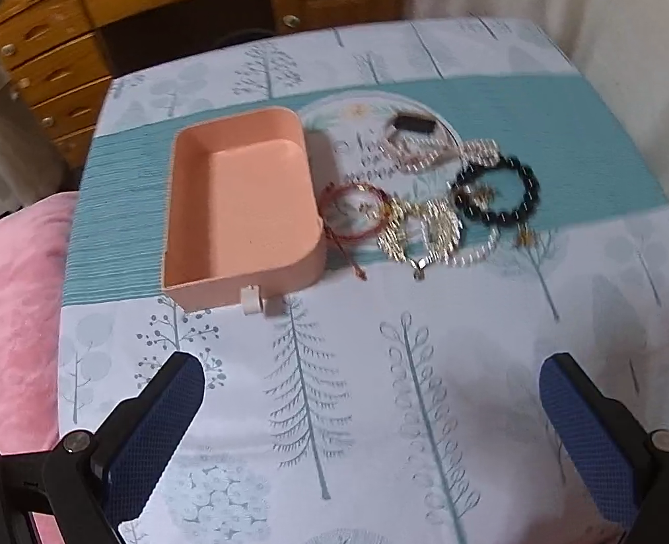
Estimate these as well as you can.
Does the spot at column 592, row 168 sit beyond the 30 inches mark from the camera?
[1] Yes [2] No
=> [2]
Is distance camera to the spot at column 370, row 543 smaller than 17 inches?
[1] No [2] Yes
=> [2]
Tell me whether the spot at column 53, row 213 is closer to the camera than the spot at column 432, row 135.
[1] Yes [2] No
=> [2]
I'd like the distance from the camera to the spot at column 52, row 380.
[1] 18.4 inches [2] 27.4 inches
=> [1]
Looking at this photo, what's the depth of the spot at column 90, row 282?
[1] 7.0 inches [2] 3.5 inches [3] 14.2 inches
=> [3]
